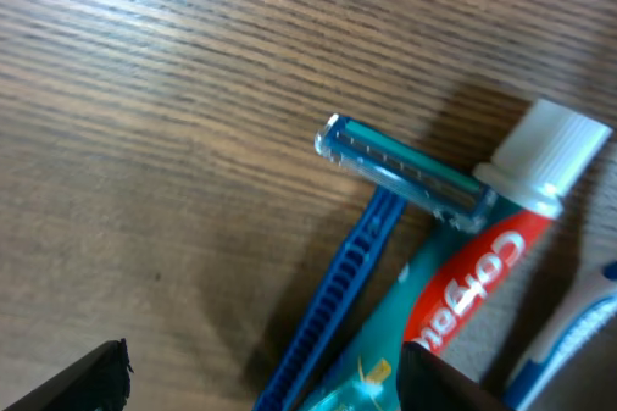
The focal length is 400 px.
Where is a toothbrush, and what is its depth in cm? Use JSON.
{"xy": [599, 294], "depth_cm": 11.7}
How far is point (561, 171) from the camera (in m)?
0.091
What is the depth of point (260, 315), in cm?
14.0
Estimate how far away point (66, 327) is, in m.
0.148
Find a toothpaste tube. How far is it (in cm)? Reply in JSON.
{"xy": [461, 266], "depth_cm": 10.4}
